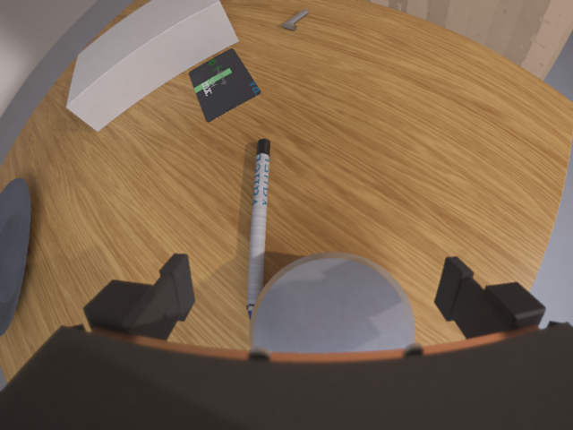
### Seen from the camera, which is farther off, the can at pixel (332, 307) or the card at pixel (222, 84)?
the card

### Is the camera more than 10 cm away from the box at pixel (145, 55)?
yes

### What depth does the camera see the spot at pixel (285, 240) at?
18.3 cm

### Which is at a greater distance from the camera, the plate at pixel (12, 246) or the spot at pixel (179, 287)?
the plate at pixel (12, 246)

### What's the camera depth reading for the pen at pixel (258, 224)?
18.0 cm

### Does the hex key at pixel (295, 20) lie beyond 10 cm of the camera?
yes

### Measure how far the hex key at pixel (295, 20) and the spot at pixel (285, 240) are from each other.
22.9 cm

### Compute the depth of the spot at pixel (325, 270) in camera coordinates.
13.7 cm

